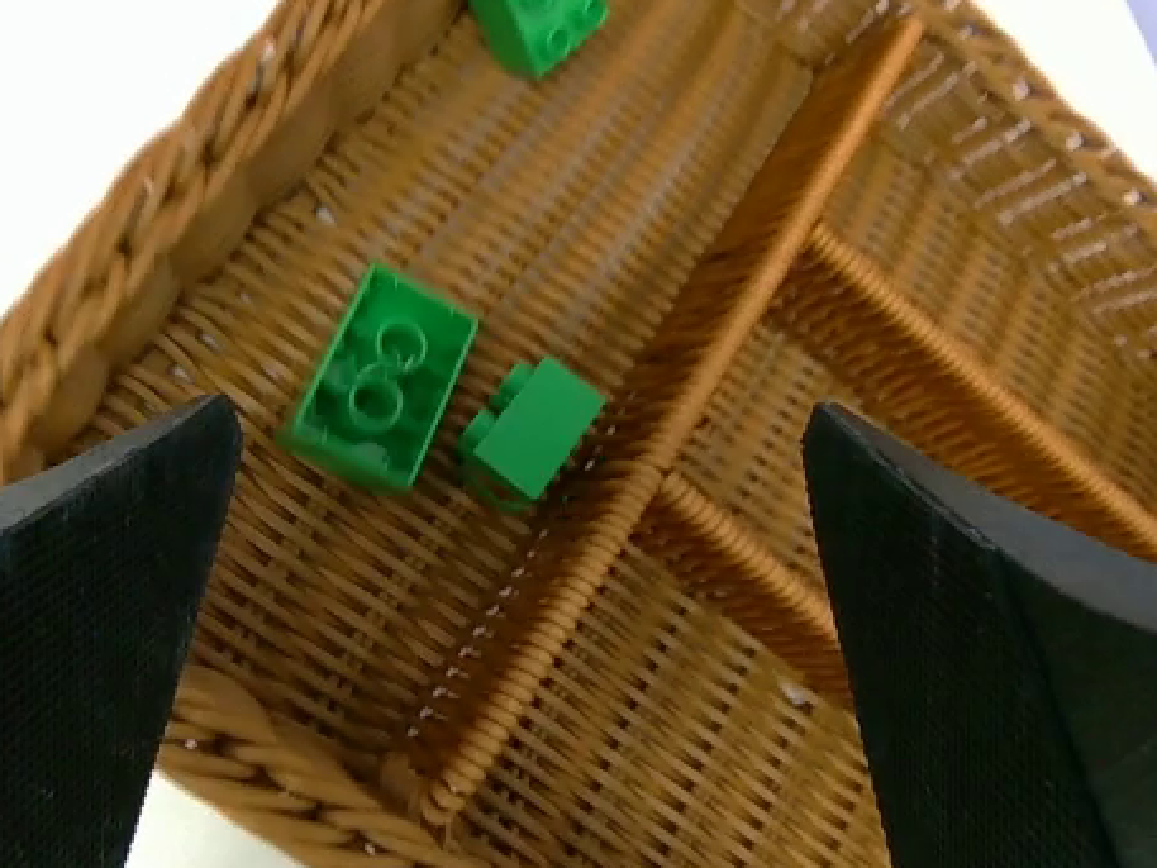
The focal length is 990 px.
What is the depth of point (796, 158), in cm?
29.9
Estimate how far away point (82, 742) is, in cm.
10.4
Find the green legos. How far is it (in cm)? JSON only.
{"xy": [383, 383], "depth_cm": 23.8}
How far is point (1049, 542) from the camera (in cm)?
9.2
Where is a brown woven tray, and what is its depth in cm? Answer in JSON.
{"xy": [181, 180], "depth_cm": 20.0}
